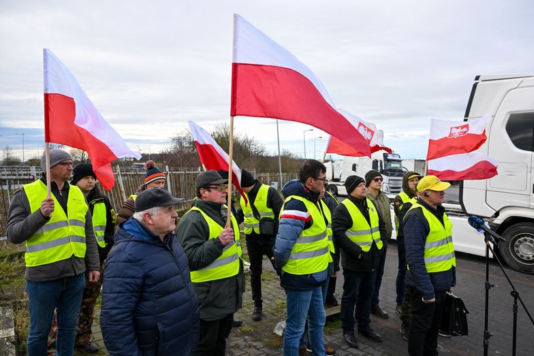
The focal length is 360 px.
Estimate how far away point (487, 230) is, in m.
3.566
